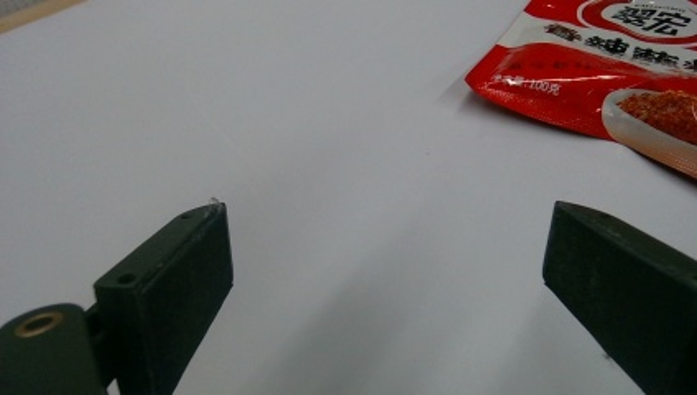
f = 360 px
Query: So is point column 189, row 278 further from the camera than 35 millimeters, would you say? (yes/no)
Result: yes
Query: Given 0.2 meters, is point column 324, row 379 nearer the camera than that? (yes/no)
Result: yes
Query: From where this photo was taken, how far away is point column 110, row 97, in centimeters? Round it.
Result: 24 centimeters
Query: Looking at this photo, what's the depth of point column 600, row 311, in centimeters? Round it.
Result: 8 centimeters
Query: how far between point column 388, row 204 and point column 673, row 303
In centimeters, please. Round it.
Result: 12 centimeters
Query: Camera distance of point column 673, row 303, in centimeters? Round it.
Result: 6 centimeters
